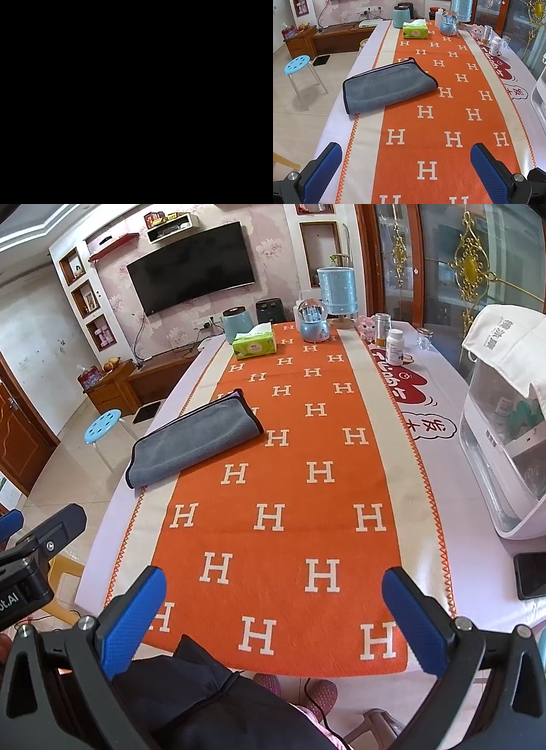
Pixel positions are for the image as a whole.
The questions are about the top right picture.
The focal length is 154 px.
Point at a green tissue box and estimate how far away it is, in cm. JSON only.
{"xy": [414, 30], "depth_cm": 75.2}
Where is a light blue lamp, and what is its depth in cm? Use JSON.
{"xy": [462, 7], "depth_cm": 78.7}
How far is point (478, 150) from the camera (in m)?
0.093
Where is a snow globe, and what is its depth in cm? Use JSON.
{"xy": [449, 23], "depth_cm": 78.1}
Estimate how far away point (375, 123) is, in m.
0.418
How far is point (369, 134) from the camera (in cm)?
39.4
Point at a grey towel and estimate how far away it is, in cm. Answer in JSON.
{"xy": [389, 87], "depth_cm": 50.0}
